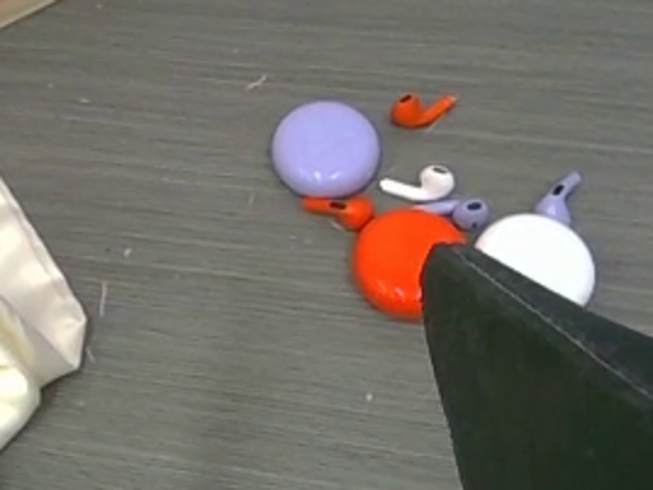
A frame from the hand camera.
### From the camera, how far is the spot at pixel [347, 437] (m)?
0.401 meters.

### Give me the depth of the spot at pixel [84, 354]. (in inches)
16.2 inches.

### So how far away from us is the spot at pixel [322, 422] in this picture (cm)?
40.3 centimeters.

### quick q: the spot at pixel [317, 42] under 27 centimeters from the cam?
No.

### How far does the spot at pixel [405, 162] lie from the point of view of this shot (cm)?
46.2 centimeters.

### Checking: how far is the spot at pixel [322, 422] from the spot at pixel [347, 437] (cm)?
1.1 centimeters.

